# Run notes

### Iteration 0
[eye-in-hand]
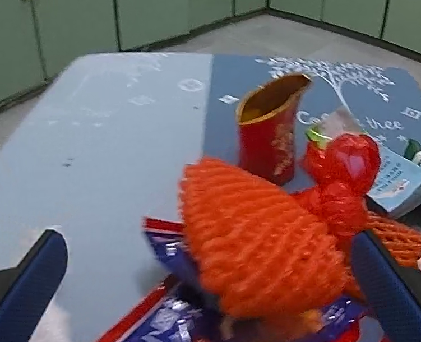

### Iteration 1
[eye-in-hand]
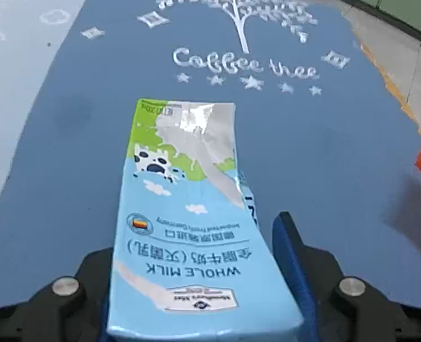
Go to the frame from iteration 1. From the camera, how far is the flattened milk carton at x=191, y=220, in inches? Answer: 4.4 inches
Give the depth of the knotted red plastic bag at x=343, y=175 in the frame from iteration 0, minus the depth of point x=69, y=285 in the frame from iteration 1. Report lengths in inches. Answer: 5.0 inches
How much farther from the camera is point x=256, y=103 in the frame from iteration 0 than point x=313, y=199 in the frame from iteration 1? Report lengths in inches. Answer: 2.1 inches
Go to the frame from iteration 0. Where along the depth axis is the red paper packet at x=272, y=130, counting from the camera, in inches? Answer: 9.7 inches
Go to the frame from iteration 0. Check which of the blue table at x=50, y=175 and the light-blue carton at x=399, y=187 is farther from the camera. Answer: the blue table
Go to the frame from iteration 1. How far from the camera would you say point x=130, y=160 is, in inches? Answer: 5.1 inches
